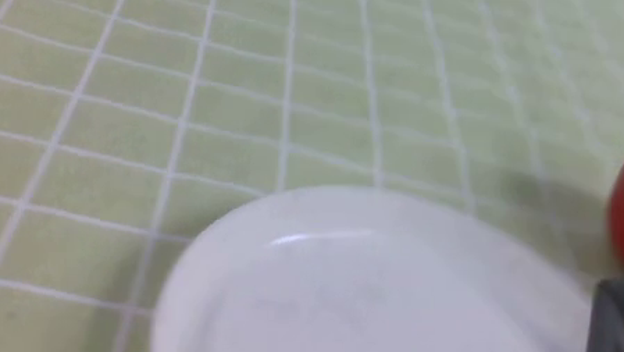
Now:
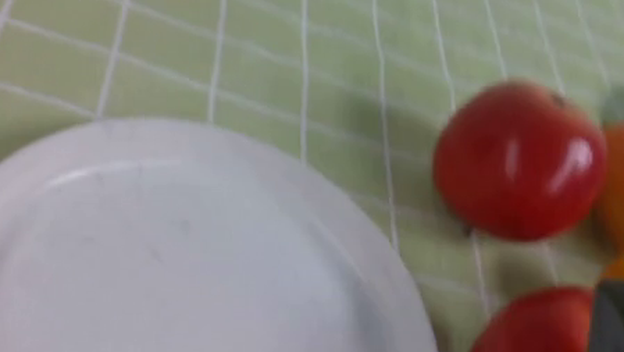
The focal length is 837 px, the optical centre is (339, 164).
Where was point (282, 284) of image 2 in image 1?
[483, 343]
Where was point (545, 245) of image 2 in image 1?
out of view
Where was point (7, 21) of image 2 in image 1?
[188, 125]
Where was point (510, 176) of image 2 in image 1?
out of view
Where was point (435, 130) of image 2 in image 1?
[599, 194]
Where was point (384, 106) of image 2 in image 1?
[541, 178]
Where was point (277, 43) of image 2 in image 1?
[428, 127]
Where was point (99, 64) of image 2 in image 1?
[272, 156]
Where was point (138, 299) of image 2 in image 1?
out of view
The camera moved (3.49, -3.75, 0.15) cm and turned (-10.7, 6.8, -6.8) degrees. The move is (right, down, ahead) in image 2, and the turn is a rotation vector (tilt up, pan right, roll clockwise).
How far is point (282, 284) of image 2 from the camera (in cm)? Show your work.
Match in image 1: (483, 343)
Lens distortion: small
With the camera's turn undone = (483, 343) rotated by (10.7, -6.8, 6.8) degrees = (368, 192)
Parallax in y = 192 - 284 = -92 px
Pixels from centre = 192 - 164 = 28 px
Depth = (focal length · move down - pixels from centre · move ahead) / parallax = (837 · (-3.75) - 28 · 0.15) / (-92) = (-3138.75 - 4.2) / (-92) = -3142.95 / (-92) = 34.2 cm
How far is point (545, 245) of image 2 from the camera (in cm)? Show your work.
Match in image 1: out of view, so can't triangulate
Estimated depth ≈ 44.2 cm
